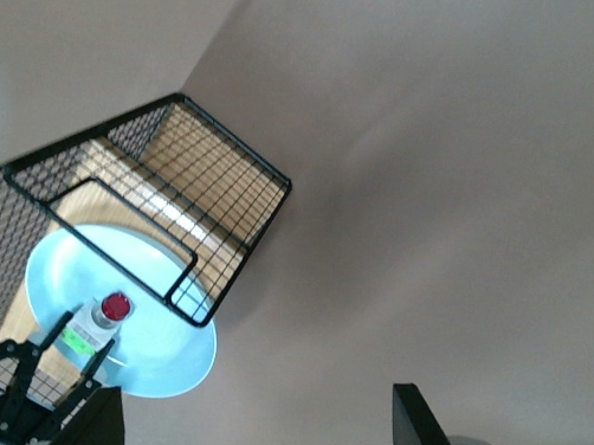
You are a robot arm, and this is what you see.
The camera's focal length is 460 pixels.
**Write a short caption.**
A robot gripper reaches toward a red-capped bottle near a wire basket.

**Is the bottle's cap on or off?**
The cap is on.

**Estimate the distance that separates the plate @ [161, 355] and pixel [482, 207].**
0.348 m

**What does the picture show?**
A gripper's black fingers are by a small white bottle with a red cap, over a light blue round dish beside a black wire mesh basket on a plain grey surface.

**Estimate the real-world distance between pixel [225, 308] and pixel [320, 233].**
0.179 m

